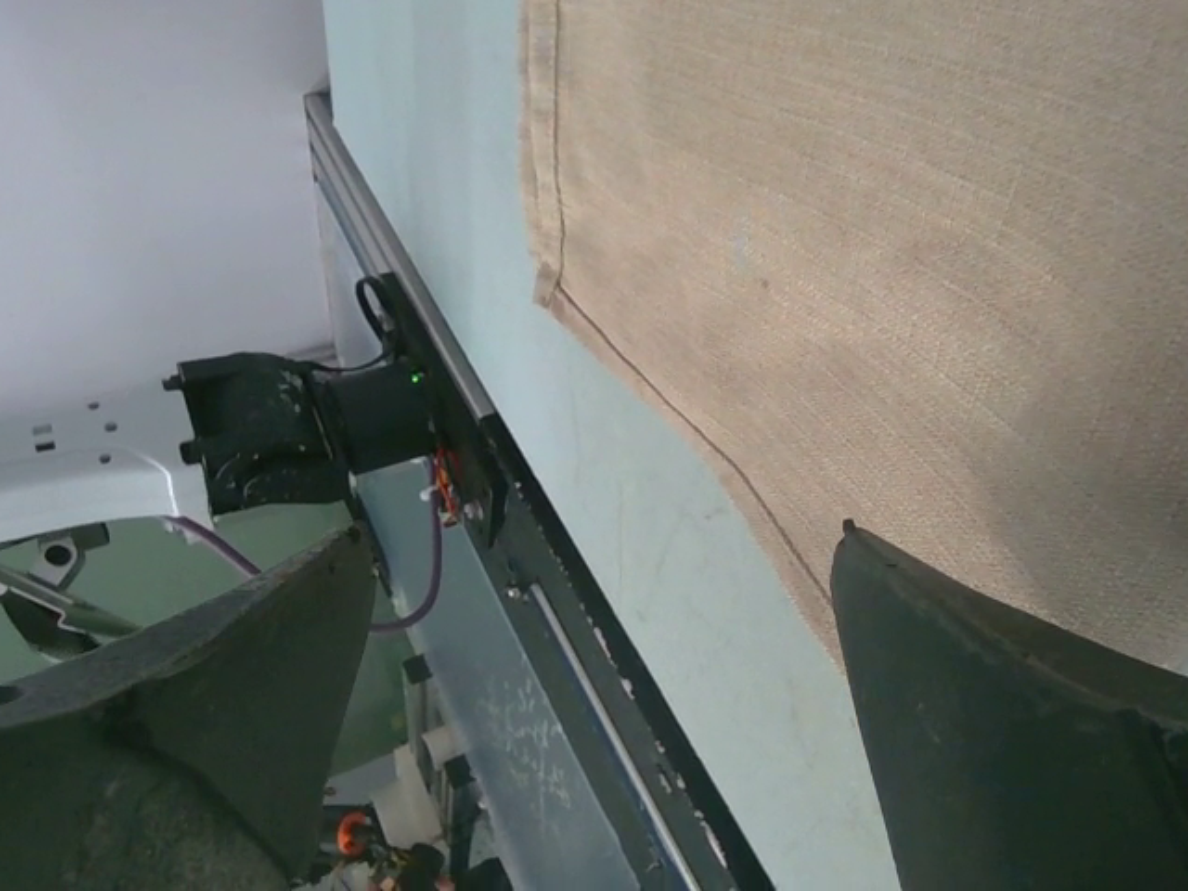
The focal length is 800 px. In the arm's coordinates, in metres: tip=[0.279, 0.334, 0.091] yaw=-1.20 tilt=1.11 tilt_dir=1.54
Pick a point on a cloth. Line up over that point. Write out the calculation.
Cloth: at (960, 240)
Going straight down, the gripper lands at: (896, 439)
Gap right in the image ≈ 0.005 m
Gap up in the image ≈ 0.047 m
Image right, in the arm's axes = (cos(yaw), sin(yaw)) = (cos(-1.20), sin(-1.20)) = (0.362, -0.932)
Image up, in the arm's axes = (-sin(yaw), cos(yaw)) = (0.932, 0.362)
Move = gap right × image right + gap up × image up = 0.005 × (0.362, -0.932) + 0.047 × (0.932, 0.362) = (0.046, 0.012) m
Target = tip + move = (0.279, 0.334) + (0.046, 0.012) = (0.325, 0.346) m
Length of the move = √(0.046² + 0.012²) = 0.048 m
Already lined up (within 0.02 m)? 0.048 ≥ 0.02, so no
